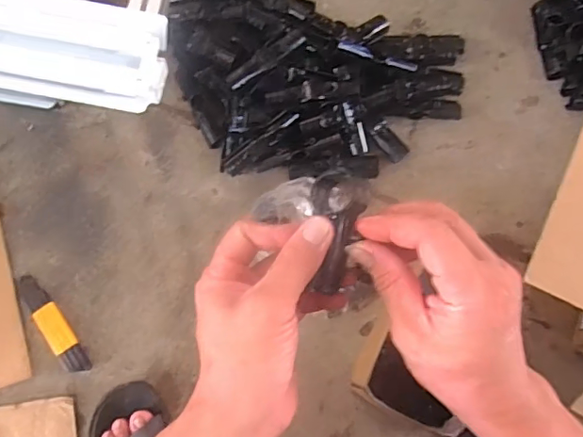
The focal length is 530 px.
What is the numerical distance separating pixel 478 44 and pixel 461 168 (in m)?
0.22

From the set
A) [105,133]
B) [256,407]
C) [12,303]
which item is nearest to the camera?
[256,407]

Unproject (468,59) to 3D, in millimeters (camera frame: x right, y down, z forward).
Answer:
(283, -257, 860)

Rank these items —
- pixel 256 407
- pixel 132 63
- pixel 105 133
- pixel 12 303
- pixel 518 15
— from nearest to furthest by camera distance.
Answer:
1. pixel 256 407
2. pixel 132 63
3. pixel 12 303
4. pixel 105 133
5. pixel 518 15

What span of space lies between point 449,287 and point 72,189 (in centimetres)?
61.6

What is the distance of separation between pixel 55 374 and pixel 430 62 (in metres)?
0.71

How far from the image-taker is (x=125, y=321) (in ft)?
2.36

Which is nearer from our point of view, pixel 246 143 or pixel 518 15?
pixel 246 143

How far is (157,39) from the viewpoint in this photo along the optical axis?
2.016 ft

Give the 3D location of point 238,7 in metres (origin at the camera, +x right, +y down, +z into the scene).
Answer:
(-0.084, -0.334, 0.820)

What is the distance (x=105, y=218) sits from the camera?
0.75 meters

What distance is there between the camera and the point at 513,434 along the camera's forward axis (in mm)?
316

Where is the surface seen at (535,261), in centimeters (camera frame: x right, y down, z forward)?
(29.3, 5.1, 65.6)

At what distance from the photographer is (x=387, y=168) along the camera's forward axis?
2.597 feet

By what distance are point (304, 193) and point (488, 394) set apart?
47.3 cm

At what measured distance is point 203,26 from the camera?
32.06 inches

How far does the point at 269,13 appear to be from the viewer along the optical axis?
82.1 centimetres

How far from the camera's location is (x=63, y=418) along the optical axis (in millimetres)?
681

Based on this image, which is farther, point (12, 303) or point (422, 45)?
point (422, 45)

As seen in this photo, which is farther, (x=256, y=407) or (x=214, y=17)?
(x=214, y=17)

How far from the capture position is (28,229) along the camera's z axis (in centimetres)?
73.7

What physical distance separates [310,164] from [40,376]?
46.8cm

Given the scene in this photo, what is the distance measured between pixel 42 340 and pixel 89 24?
0.41 meters
